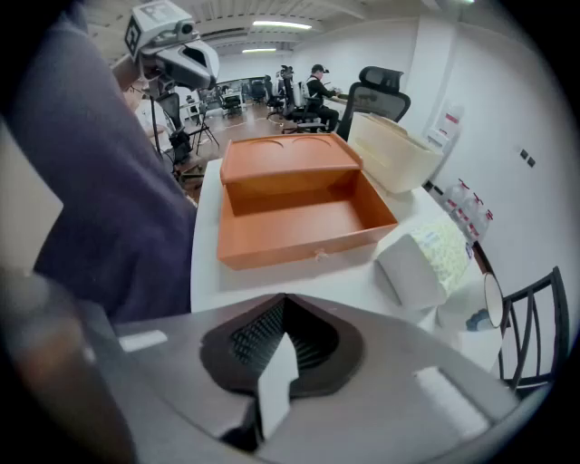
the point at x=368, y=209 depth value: 222 mm
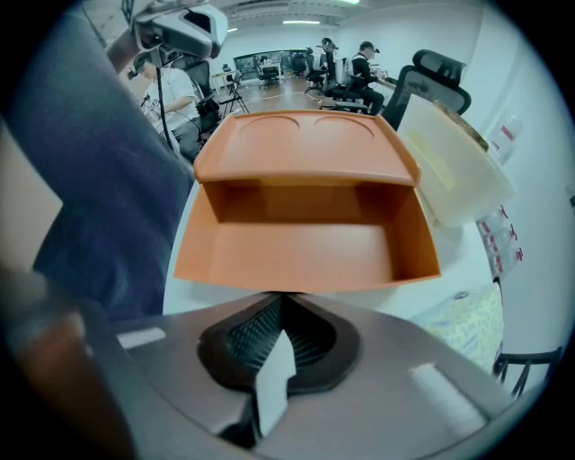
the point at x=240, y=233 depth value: 160 mm
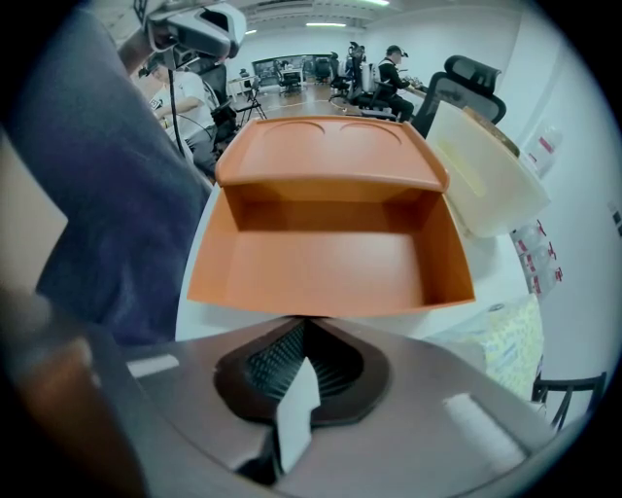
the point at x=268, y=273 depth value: 152 mm
